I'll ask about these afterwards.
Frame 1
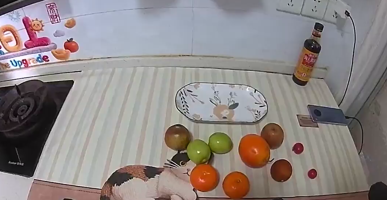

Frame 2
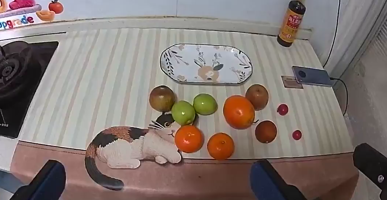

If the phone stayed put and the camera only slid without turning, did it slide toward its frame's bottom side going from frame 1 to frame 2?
yes
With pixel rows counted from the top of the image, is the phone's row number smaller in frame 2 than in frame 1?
yes
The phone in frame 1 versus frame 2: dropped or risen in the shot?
dropped
